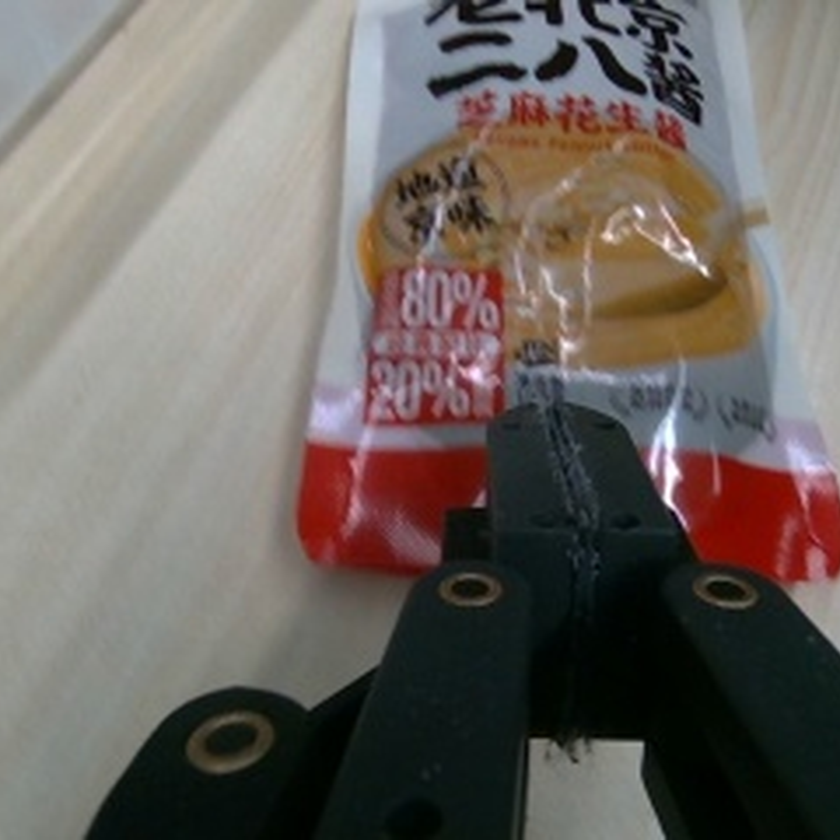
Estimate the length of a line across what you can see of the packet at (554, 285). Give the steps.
Physical size ≈ 8.9 cm
Edge pixels: (338, 282), (779, 290)
Size in pixels = √((779 - 338)² + (290 - 282)²) = 441 px
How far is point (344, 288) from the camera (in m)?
0.137
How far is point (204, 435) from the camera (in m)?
0.129
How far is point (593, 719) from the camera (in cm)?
7.6
